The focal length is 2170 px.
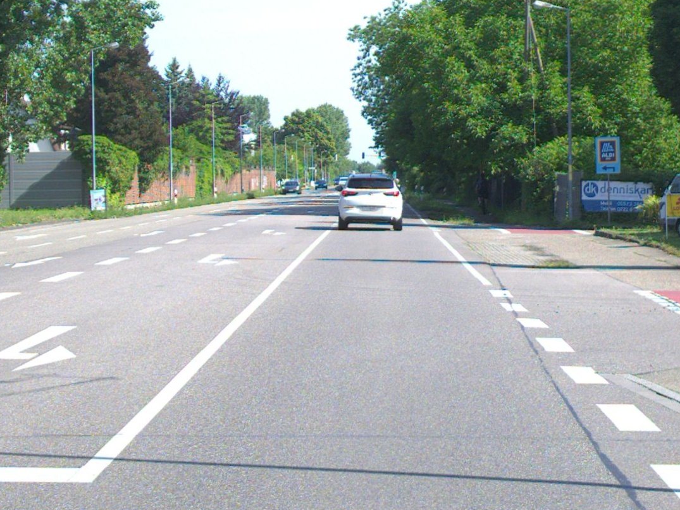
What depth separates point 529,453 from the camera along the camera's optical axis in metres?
12.0

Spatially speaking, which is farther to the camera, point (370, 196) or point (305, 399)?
point (370, 196)

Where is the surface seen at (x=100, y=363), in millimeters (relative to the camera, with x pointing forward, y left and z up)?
(17200, 1892, -852)

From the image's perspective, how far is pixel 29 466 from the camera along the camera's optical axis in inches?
445

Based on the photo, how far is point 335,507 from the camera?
9968mm

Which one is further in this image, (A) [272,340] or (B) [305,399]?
(A) [272,340]

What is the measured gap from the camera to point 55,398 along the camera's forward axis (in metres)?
14.6

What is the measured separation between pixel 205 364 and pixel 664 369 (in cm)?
366

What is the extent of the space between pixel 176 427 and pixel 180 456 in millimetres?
1269

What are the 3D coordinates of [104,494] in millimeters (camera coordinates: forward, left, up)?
(10305, 1116, -1125)

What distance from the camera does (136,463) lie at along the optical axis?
11.4 m

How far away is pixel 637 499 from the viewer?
1032 cm

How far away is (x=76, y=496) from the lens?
33.7 ft

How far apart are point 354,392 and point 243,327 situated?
6.27m

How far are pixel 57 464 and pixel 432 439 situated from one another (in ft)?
7.40

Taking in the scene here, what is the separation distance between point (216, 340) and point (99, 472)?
8.40 meters

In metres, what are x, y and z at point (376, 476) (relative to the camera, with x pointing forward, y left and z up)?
(11.01, -0.19, -1.11)

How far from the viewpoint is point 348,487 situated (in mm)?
10609

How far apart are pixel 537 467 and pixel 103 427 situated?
3048mm

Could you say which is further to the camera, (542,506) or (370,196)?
(370,196)

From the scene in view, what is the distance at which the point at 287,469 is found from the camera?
11235mm

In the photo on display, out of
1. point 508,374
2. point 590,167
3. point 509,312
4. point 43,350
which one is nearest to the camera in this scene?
point 508,374

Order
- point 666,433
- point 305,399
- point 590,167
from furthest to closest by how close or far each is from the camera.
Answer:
point 590,167
point 305,399
point 666,433
